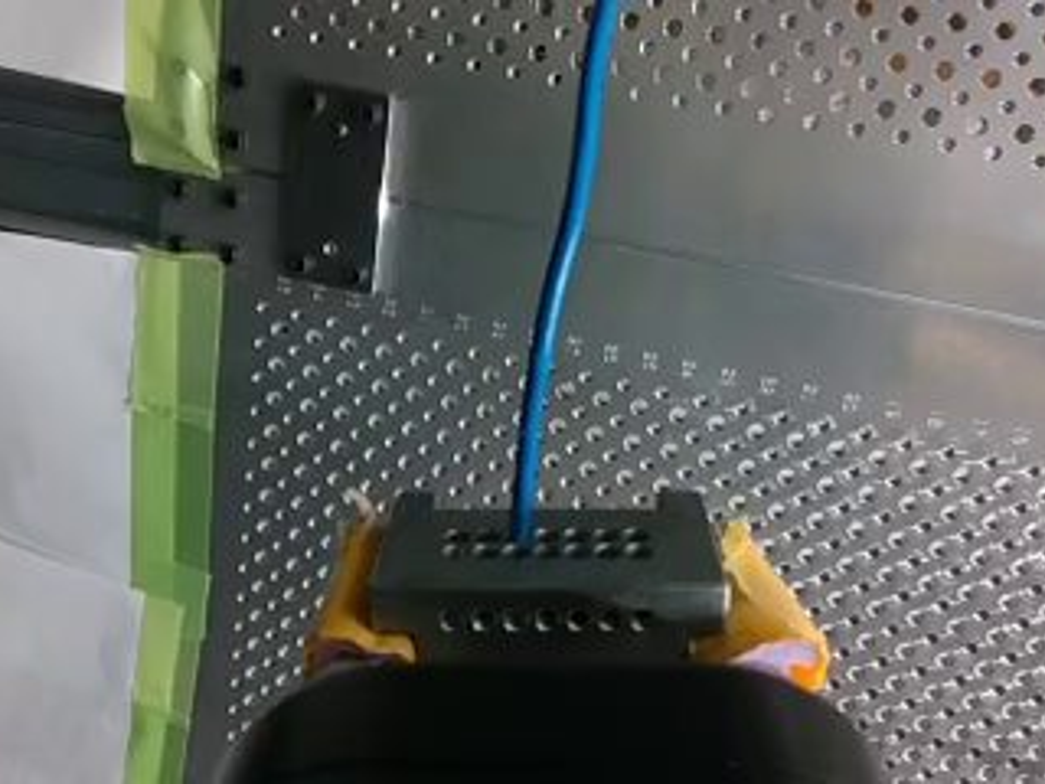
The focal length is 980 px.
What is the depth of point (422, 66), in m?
0.478
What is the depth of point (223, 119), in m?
0.506
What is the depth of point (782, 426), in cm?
49.5
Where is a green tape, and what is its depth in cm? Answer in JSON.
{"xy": [171, 57], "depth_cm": 49.8}
